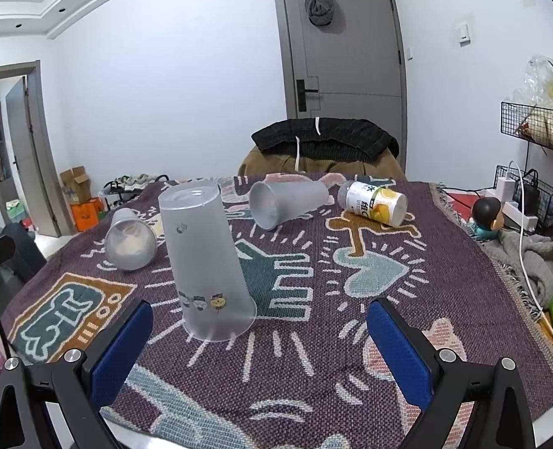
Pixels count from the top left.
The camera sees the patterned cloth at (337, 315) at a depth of 26.5 centimeters.
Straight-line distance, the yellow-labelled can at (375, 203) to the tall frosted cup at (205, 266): 32.9 centimeters.
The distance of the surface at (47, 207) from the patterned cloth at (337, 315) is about 320.8 centimeters.
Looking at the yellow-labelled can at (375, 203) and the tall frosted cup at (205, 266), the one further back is the yellow-labelled can.
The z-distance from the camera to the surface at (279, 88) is 162.7 centimeters.
